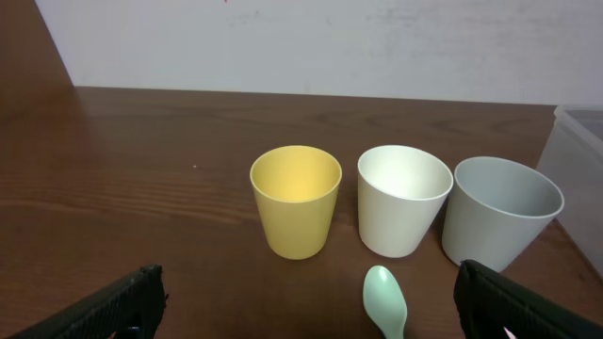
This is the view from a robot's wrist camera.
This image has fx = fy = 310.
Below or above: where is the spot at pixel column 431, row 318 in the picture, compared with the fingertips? below
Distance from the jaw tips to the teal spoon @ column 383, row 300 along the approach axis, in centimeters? roughly 9.9 centimeters
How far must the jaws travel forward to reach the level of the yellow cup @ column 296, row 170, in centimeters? roughly 19.2 centimeters
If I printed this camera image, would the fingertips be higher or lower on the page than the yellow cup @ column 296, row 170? lower
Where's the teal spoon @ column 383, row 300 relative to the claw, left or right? right
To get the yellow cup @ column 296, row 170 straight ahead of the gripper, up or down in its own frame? down
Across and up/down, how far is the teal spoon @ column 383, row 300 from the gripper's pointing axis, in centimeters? right: 6.4 centimeters, down: 12.5 centimeters
